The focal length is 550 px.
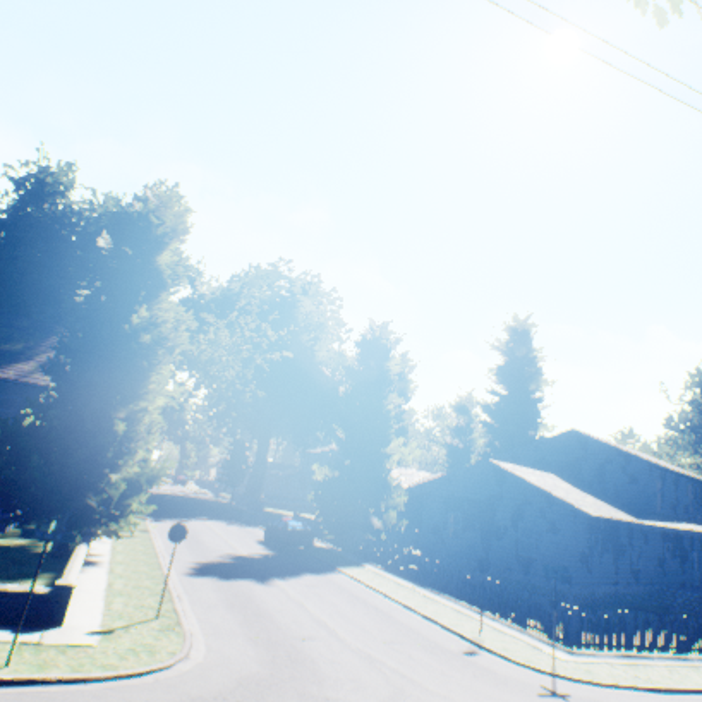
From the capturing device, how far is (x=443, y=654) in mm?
16801

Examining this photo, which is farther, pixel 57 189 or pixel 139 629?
pixel 57 189

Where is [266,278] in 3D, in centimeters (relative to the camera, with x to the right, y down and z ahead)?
(-1042, -964, 6993)

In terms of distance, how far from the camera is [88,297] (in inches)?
1004

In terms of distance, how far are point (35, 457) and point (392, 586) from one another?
1591 centimetres

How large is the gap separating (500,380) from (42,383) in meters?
46.0

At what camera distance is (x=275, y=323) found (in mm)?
68650

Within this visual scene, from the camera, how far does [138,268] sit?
24907 mm

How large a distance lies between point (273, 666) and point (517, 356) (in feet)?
177

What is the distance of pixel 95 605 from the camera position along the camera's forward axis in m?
16.7

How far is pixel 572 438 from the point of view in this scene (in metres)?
40.5

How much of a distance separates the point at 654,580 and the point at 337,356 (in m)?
47.5

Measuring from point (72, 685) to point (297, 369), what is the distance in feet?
178

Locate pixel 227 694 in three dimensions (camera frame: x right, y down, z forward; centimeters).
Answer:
(-230, 644, 1181)

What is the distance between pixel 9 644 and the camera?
12710mm

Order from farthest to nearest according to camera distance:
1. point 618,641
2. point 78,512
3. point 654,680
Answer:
point 78,512 → point 618,641 → point 654,680

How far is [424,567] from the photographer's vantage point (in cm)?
2910

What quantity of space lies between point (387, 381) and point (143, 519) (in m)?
18.9

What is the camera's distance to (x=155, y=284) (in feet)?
83.8

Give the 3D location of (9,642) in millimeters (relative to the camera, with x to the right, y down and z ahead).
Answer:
(-6943, 5824, 12811)

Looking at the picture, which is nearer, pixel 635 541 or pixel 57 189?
pixel 635 541

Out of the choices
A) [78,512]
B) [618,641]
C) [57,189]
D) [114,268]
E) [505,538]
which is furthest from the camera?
[57,189]

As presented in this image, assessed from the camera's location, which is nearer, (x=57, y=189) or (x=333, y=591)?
(x=333, y=591)
